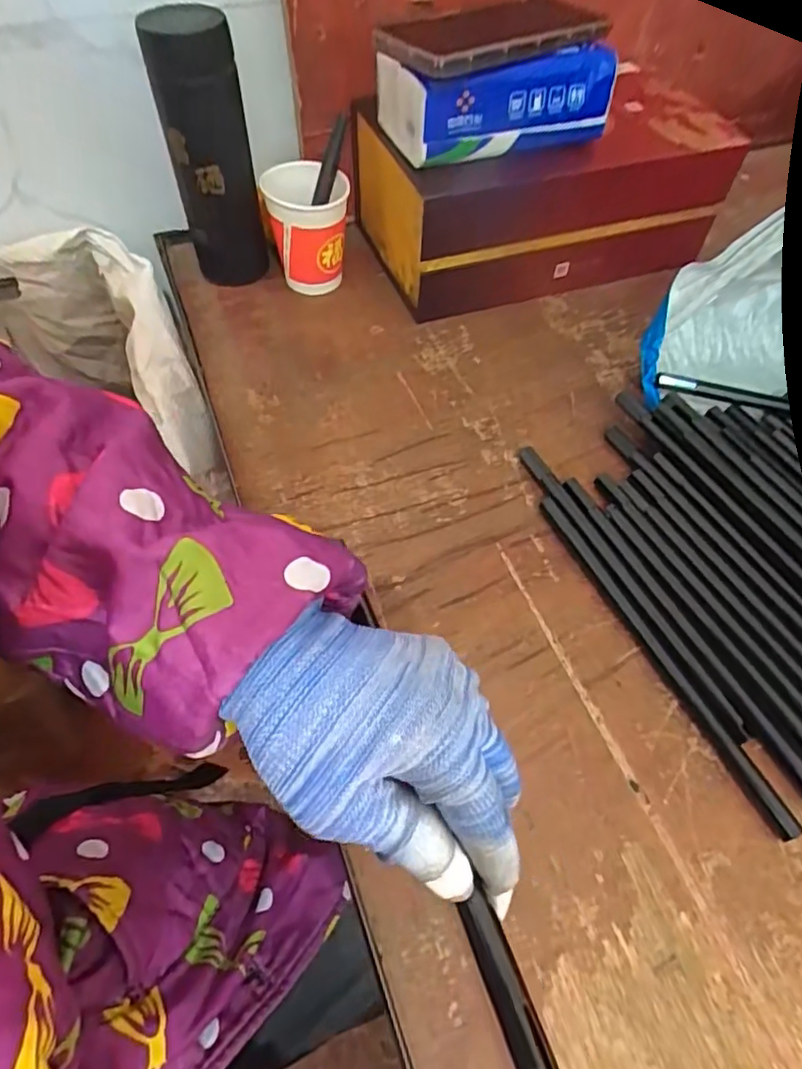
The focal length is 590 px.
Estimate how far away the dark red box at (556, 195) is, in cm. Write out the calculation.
Endpoints: (354, 195), (749, 149)
True span ≈ 36.8 cm
Apparent span = √((749 - 354)² + (195 - 149)²) = 398 px
Depth = focal length × true span / apparent span = 590 × 36.8 / 398 = 54.6 cm
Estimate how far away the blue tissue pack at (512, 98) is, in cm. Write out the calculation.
Endpoints: (376, 110), (612, 99)
True span ≈ 18.3 cm
Apparent span = √((612 - 376)² + (110 - 99)²) = 236 px
Depth = focal length × true span / apparent span = 590 × 18.3 / 236 = 45.8 cm
